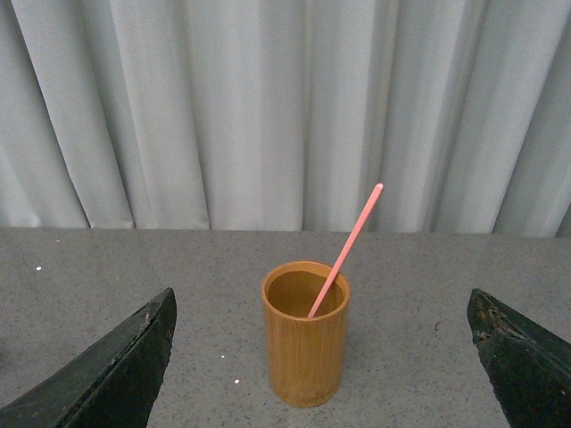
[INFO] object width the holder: 0.07 m.
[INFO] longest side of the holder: 0.15 m.
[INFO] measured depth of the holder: 0.31 m.
